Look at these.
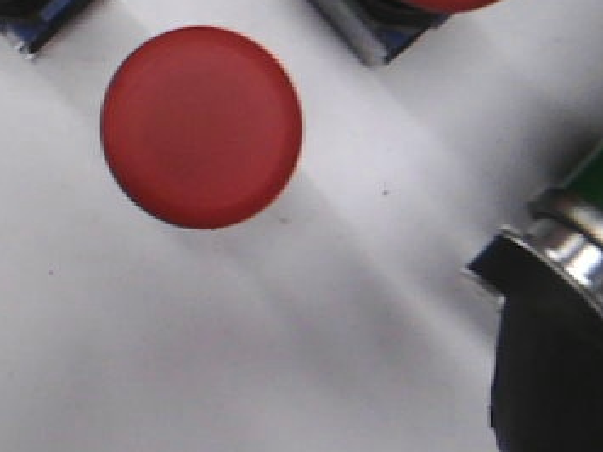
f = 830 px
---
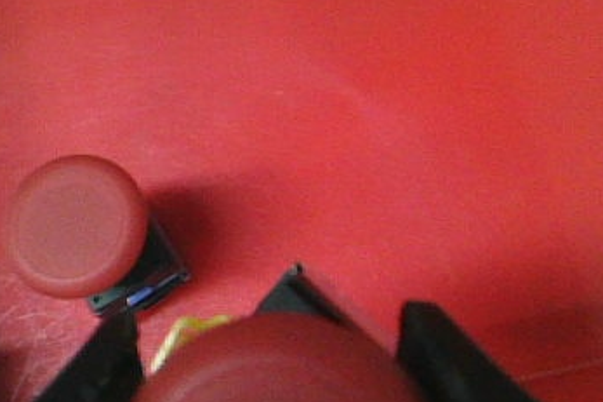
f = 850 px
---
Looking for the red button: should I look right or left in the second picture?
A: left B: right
A: left

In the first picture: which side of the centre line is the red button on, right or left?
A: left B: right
A: left

